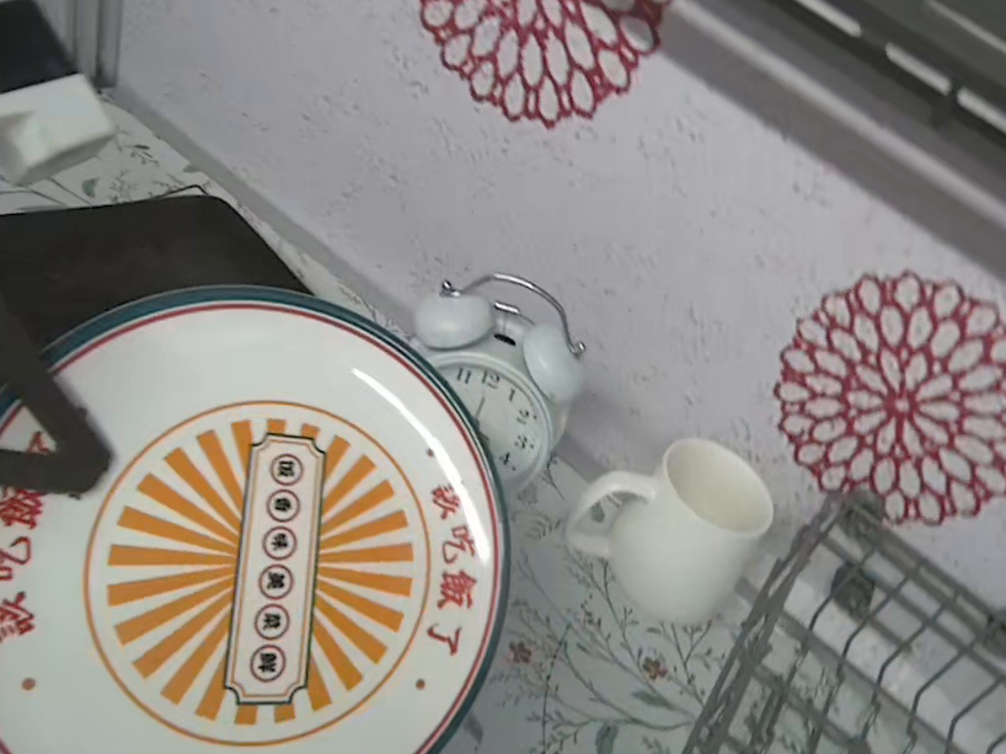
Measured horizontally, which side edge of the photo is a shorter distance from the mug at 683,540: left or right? right
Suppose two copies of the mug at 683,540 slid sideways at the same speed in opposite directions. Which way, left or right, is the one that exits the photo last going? left
